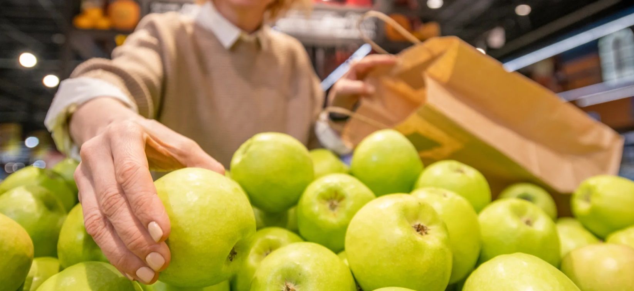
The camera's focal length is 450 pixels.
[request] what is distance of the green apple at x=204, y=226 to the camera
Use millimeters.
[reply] approximately 302 mm
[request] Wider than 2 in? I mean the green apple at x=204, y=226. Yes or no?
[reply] yes
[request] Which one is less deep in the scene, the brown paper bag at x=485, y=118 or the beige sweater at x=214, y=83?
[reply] the brown paper bag
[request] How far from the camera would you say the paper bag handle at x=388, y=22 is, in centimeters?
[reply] approximately 56.5 cm
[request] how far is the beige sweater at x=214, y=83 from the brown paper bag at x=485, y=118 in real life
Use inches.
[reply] approximately 17.6 in
